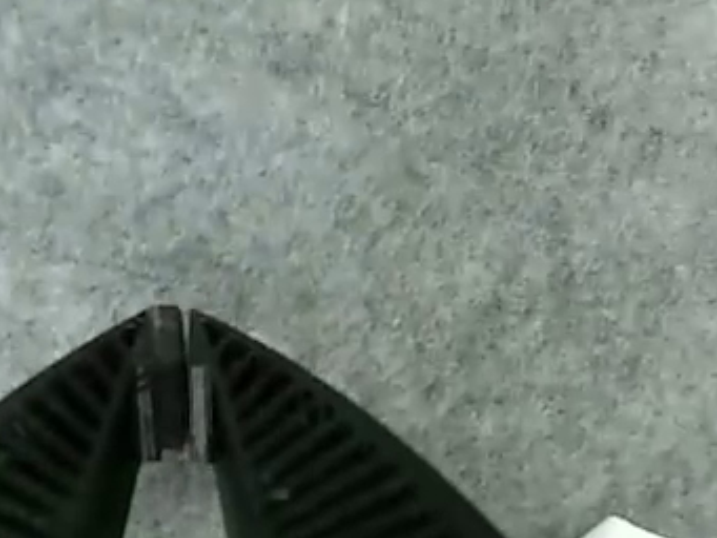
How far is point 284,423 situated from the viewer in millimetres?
109

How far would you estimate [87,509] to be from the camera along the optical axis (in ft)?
0.311

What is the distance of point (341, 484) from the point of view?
0.323 ft

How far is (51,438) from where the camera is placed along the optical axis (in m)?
0.102

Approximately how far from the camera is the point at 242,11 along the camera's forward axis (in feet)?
0.524

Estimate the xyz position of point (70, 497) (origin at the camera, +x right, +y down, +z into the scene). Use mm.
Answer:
(-29, 23, 95)

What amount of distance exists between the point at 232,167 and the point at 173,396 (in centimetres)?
5.2

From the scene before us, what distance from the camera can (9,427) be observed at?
0.339 ft

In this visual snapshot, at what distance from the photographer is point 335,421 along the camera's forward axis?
10.8cm

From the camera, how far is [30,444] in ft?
0.332

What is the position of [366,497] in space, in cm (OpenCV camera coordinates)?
(0.1, 2.2, 9.7)

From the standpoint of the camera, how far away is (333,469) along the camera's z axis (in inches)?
3.99

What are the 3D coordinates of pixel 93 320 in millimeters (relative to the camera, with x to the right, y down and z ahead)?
(-43, 9, 155)
